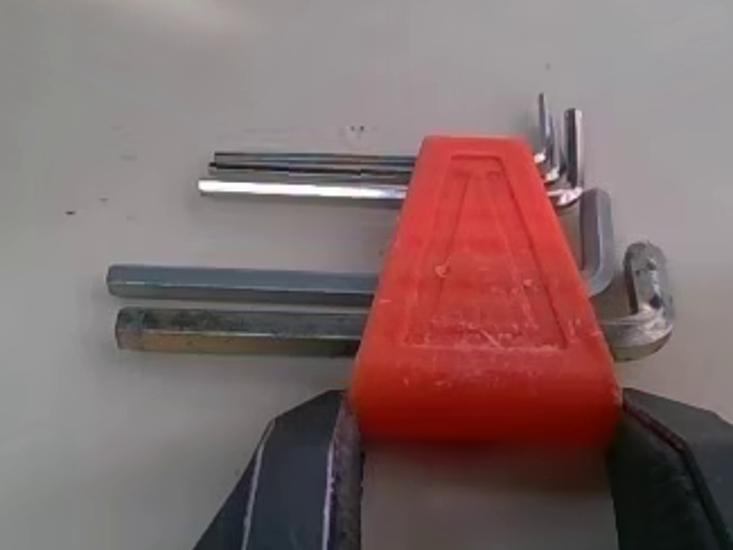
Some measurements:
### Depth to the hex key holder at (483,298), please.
About 9.7 cm

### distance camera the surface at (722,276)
About 11.7 cm

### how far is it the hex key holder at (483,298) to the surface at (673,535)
About 3.3 cm

